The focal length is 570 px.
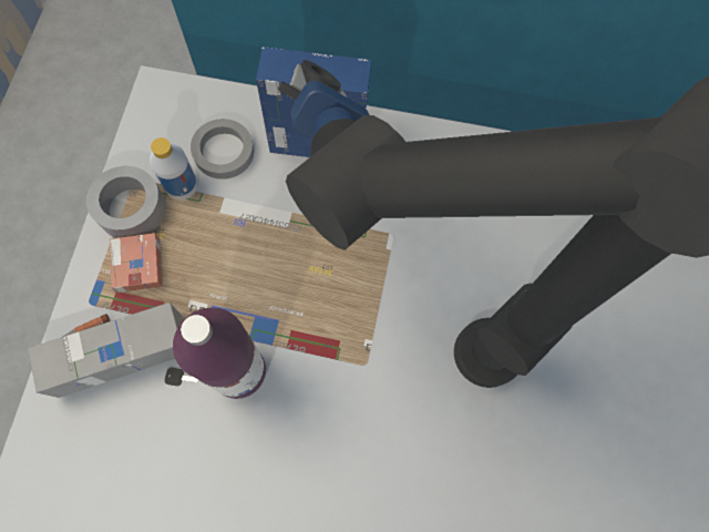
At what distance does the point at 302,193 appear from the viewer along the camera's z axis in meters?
0.49

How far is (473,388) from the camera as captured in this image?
0.92 metres

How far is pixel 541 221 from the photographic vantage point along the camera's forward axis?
1.02 meters

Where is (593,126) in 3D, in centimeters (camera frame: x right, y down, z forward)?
(16.1, -9.4, 38.5)

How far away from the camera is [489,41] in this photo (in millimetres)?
1145

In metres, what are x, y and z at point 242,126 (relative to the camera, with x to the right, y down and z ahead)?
(-0.201, -0.249, 1.022)

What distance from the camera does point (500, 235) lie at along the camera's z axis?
1.00 meters

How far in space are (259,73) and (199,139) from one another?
0.23 meters

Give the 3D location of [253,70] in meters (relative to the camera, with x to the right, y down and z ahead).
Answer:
(-0.243, -0.468, 1.368)

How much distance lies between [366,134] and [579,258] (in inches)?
8.39

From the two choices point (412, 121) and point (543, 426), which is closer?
point (543, 426)

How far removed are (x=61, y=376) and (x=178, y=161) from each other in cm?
36.5

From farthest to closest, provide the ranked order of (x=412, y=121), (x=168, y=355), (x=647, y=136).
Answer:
1. (x=412, y=121)
2. (x=168, y=355)
3. (x=647, y=136)

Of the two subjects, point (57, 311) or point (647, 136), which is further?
point (57, 311)

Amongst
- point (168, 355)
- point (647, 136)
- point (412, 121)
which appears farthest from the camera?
point (412, 121)

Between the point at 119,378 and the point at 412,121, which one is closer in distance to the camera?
the point at 119,378

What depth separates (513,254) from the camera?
0.99 metres

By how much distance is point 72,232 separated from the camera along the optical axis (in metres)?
1.94

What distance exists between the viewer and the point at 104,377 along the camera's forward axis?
2.835 feet

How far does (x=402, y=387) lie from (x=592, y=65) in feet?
2.50

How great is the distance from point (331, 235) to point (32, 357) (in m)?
0.57

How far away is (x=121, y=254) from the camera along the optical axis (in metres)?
0.93

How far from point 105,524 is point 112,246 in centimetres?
42.3
